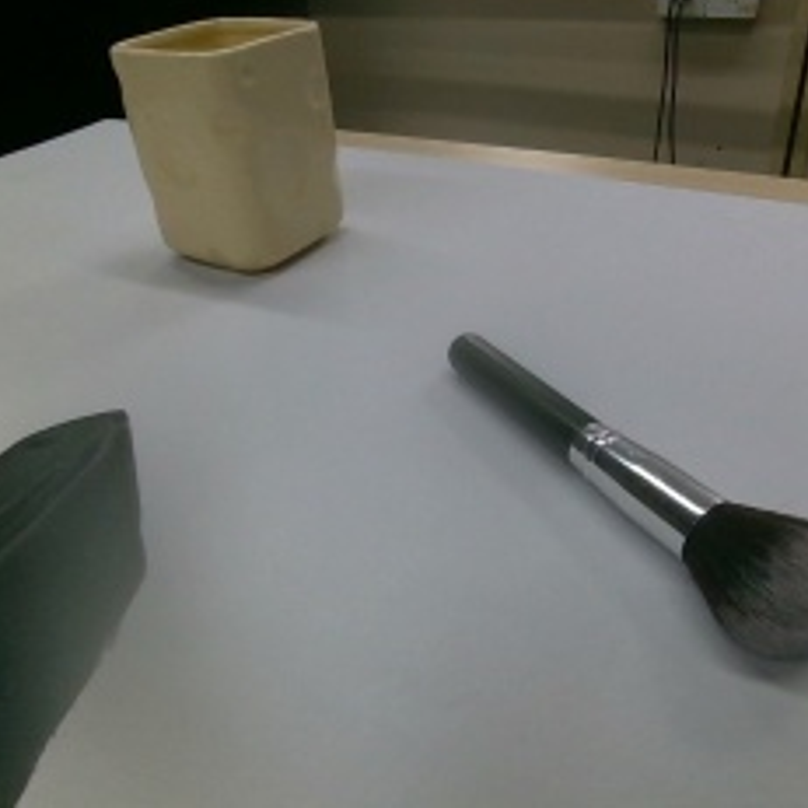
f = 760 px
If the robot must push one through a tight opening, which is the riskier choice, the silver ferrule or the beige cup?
the beige cup
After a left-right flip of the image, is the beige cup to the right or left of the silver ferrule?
right
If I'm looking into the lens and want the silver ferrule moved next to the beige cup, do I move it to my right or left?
right
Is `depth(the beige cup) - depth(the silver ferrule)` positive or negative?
positive
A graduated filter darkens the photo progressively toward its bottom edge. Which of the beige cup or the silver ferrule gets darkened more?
the silver ferrule
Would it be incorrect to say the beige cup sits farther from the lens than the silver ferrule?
no
